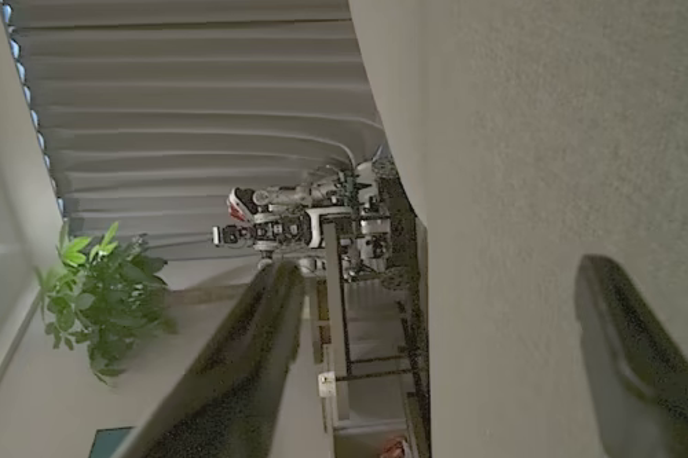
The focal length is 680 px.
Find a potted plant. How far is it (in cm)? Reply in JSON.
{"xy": [105, 293], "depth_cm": 363.3}
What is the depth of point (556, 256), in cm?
23.9
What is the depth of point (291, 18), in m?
3.854
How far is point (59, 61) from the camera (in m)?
3.799
